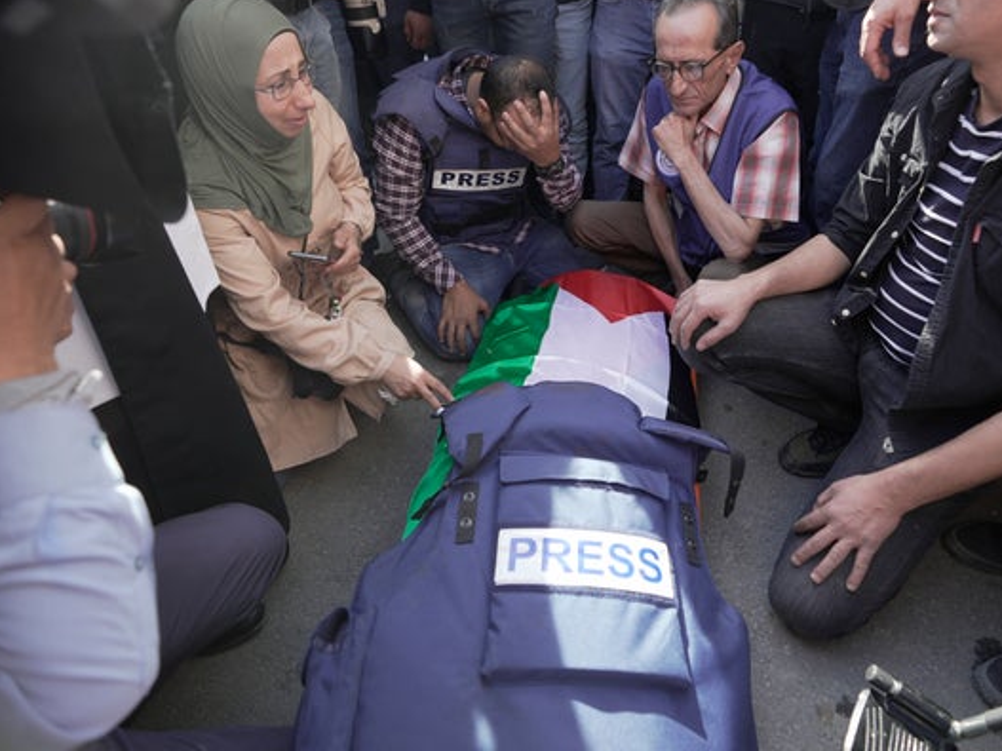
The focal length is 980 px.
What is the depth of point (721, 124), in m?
1.978
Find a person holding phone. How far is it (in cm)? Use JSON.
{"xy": [282, 211], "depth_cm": 170.6}
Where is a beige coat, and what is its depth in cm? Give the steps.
Pixel: (301, 307)
Edge pixels: (301, 462), (316, 94)
Span in pixels = √((316 - 301)² + (462 - 94)²) = 368 px
Actual span ≈ 65.4 cm
Depth = focal length × actual span / span in pixels = 980 × 65.4 / 368 = 174.2 cm
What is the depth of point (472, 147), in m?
2.139
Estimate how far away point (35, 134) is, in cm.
71.7
